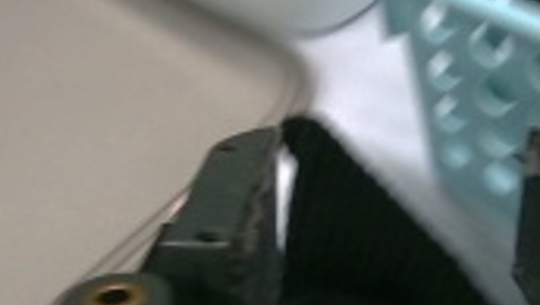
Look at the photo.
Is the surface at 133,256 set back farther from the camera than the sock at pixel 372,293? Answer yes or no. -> yes
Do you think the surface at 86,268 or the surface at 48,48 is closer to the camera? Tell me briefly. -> The surface at 86,268 is closest.
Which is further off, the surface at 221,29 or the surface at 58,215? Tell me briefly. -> Farther: the surface at 221,29
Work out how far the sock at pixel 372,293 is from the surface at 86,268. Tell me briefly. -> My estimate is 9.3 cm.
